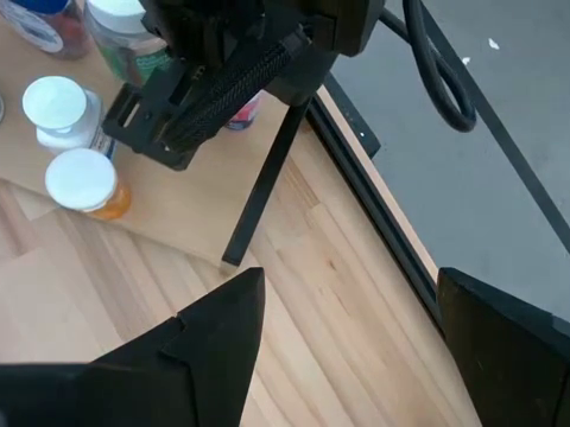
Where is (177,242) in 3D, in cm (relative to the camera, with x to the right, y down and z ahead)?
(-9.4, 2.6, 35.3)

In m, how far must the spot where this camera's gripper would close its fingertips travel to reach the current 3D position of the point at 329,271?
0.310

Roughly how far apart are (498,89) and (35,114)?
172.0 centimetres

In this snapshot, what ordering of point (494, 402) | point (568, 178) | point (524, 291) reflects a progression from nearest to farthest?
point (494, 402) < point (524, 291) < point (568, 178)

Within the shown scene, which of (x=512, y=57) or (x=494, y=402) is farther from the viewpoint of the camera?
(x=512, y=57)

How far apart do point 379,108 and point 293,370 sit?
124.6 cm

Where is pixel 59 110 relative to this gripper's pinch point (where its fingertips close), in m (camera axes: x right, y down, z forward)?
(-0.174, -0.090, 0.171)

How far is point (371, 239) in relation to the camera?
1.403 ft

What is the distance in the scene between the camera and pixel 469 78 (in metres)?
1.536

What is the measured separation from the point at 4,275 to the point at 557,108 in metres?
1.949

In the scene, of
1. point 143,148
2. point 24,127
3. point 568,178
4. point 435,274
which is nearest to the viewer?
point 143,148

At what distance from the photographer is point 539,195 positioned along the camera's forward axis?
147.8 centimetres

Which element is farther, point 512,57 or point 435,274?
point 512,57

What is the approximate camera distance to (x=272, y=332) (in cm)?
39.2

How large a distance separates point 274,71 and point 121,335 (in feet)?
0.958

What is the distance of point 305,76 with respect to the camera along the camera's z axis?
216 millimetres

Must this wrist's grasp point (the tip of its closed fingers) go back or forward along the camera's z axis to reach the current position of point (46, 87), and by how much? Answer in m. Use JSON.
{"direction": "forward", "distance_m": 0.172}

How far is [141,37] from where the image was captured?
0.285 meters

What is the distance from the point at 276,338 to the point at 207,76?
264mm

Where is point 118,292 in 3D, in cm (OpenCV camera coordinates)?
(-15.7, 7.5, 37.9)

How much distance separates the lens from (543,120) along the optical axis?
1.555m

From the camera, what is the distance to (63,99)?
0.919 feet

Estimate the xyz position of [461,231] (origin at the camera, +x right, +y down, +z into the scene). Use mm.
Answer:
(664, 69, 1396)

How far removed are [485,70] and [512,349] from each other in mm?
1801

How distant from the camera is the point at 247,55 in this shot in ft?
0.656

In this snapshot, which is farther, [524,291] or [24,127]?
[524,291]

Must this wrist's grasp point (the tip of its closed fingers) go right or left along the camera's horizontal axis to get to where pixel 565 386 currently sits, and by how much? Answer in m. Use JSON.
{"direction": "right", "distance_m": 0.024}
